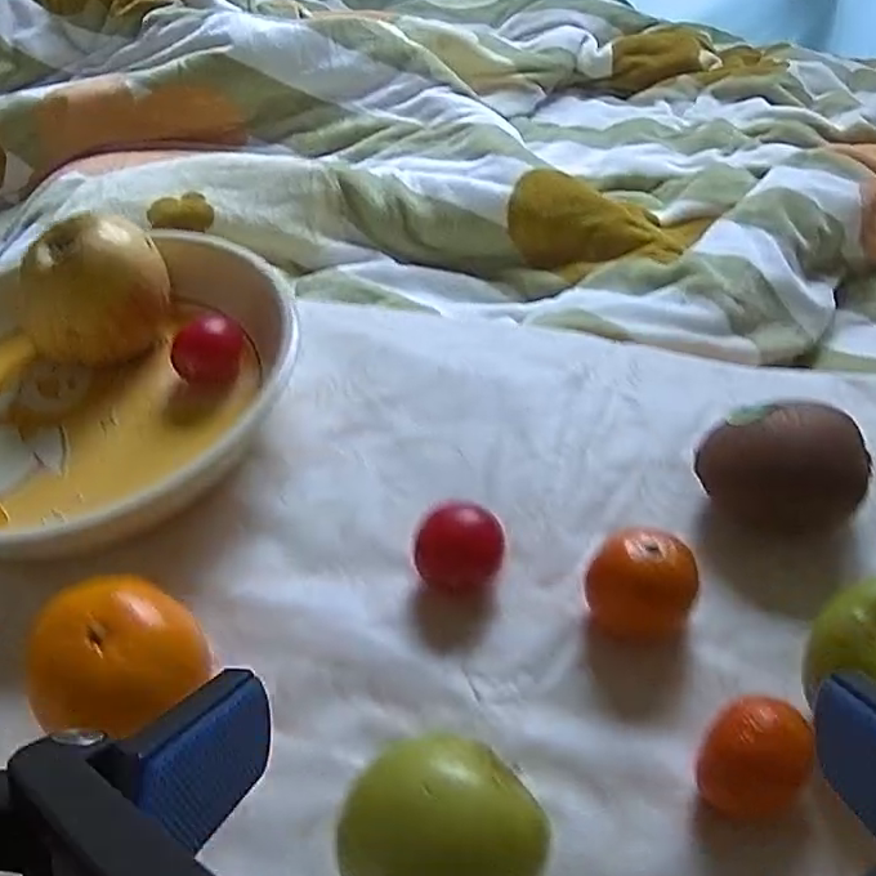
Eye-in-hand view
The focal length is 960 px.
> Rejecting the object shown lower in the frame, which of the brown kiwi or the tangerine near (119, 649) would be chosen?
The brown kiwi.
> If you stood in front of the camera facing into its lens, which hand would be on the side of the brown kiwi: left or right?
Left.
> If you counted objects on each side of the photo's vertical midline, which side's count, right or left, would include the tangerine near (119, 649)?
Left.
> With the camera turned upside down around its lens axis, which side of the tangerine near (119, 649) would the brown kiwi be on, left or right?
Left.
